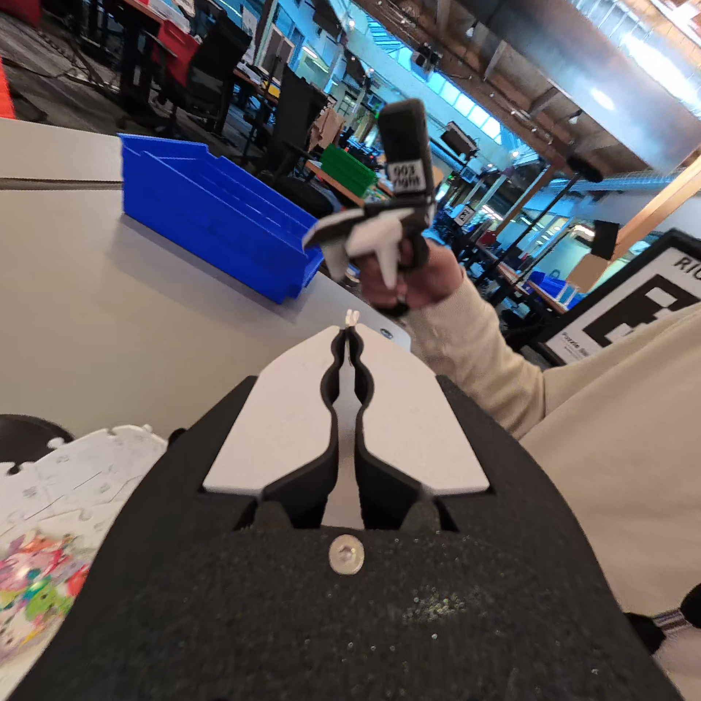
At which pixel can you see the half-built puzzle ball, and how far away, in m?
[60, 493], 0.158 m

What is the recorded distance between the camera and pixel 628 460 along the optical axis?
0.263m

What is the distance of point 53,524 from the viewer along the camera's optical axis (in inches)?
6.03

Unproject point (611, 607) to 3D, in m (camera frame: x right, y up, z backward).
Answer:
(0.041, -0.040, -0.046)

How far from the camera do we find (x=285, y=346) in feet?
1.380

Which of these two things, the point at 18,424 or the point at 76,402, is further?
the point at 76,402

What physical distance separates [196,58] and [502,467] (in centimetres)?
308.8

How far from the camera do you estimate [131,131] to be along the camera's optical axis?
2394 mm

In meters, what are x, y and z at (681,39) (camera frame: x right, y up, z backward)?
(2.654, 2.496, -2.359)

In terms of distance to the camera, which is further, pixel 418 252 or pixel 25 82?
pixel 25 82

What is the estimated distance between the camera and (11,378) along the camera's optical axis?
218 millimetres

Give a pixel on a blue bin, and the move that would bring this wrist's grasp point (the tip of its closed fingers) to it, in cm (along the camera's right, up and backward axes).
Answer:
(212, 216), offset (-19.3, 17.9, -27.1)

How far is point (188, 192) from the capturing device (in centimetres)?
39.9

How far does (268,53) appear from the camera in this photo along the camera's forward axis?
7.932ft

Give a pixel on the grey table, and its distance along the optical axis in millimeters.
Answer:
(95,303), 301 millimeters

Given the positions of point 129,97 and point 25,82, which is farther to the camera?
point 129,97

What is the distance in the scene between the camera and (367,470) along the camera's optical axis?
70 mm

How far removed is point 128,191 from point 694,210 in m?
5.602

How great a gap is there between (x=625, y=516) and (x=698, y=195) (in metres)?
5.561

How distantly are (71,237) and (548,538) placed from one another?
50.0 cm
